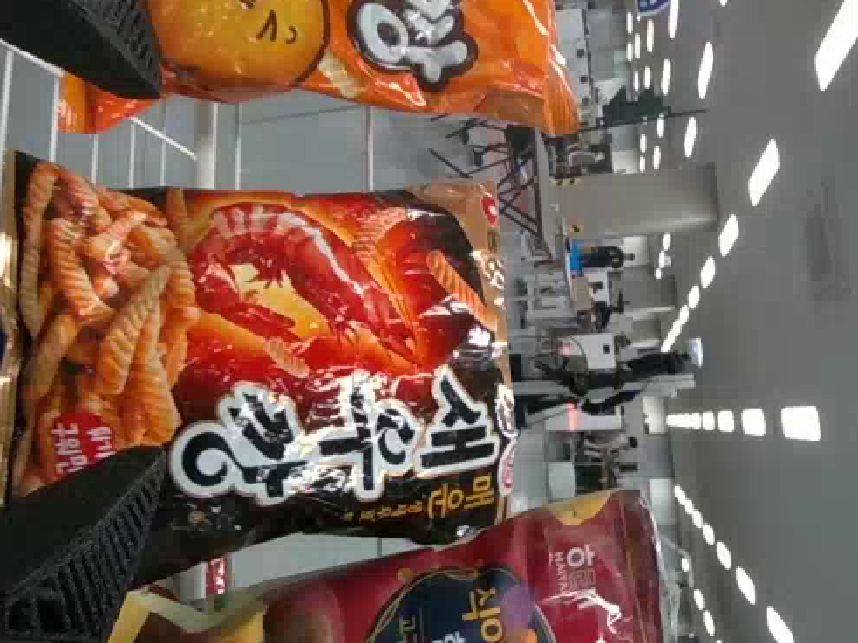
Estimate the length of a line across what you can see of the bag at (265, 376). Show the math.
True size ≈ 19.3 cm
Opposite edges: (3, 359), (509, 392)
Size in pixels = sqrt((509 - 3)^2 + (392 - 359)^2) = 507 px
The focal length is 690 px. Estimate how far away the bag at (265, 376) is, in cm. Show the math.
Depth = focal length * true size / size in pixels = 690 * 19.3 / 507 = 26.3 cm
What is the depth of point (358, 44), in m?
0.29
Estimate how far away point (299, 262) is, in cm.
27.0
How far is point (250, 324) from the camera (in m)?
0.26
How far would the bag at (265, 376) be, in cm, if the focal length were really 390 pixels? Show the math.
Depth = focal length * true size / size in pixels = 390 * 19.3 / 507 = 14.8 cm
